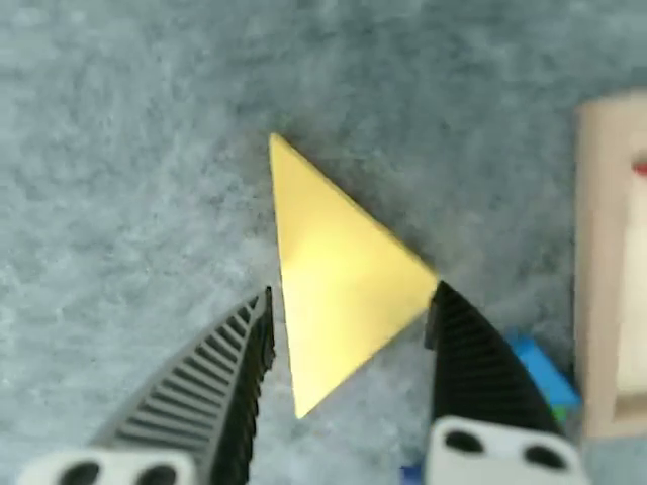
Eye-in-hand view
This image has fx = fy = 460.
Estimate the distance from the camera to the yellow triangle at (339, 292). 0.133m
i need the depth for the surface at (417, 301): 0.134m
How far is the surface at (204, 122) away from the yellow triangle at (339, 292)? 0.059m
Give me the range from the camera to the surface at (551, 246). 0.136m
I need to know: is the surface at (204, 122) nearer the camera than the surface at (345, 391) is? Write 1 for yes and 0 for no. 1
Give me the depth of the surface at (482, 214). 0.131m
